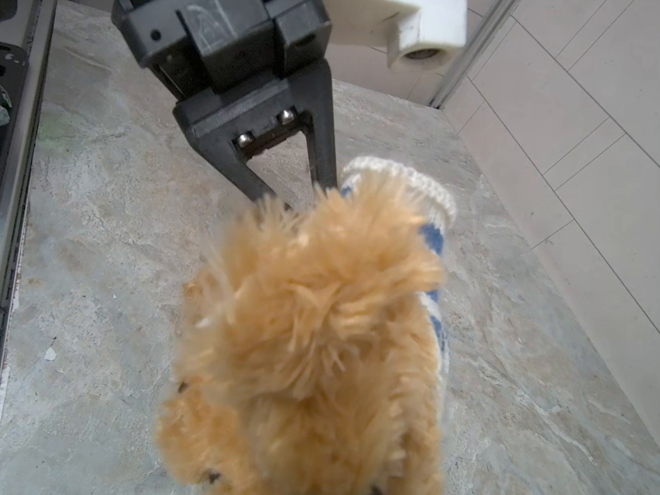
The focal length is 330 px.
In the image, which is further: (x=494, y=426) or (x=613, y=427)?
(x=613, y=427)

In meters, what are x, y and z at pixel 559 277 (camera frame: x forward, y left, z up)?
(0.597, -0.407, -0.053)

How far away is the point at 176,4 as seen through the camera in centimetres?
11.0

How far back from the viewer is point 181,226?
12.93 inches

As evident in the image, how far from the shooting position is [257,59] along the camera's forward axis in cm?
13.2

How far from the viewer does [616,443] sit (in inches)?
16.69

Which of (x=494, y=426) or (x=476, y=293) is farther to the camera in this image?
(x=476, y=293)

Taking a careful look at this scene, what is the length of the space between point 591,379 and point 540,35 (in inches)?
22.43

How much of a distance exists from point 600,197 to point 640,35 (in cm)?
22.4

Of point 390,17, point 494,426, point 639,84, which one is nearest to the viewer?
point 390,17

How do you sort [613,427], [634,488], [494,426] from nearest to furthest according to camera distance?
1. [494,426]
2. [634,488]
3. [613,427]

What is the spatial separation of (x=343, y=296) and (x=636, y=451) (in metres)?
0.587

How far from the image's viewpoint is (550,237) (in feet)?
2.013

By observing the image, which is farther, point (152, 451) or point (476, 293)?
point (476, 293)

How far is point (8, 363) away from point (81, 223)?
117mm

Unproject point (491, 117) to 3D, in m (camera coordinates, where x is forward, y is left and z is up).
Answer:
(0.723, -0.340, 0.253)

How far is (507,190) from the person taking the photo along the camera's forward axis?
68.7 centimetres

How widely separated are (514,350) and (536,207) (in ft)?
1.032

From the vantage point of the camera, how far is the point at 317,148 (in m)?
0.157

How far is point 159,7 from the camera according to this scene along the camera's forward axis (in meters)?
0.109

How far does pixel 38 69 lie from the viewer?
358mm

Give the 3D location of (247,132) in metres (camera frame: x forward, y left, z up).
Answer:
(0.147, 0.036, 0.046)

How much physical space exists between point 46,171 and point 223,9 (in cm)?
29.1
